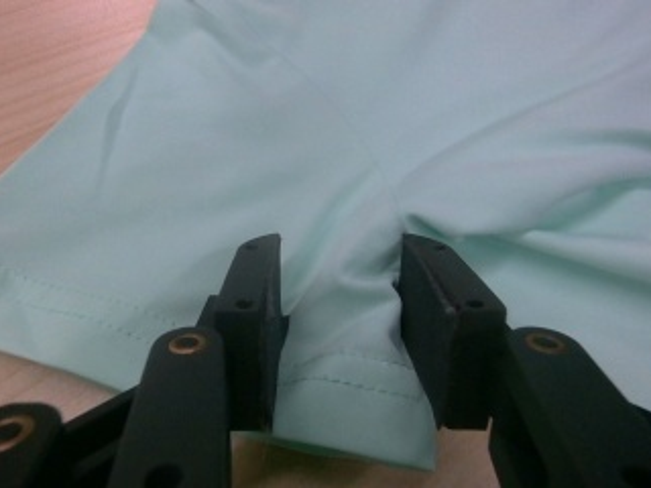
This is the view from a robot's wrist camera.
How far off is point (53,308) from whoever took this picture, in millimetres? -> 91 millimetres.
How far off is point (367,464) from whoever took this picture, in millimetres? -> 88 millimetres.
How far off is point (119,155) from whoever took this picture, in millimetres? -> 114 millimetres.
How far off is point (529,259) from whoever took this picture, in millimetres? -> 117 millimetres.
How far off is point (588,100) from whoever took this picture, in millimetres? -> 166 millimetres.
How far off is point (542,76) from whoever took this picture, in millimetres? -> 171 millimetres.
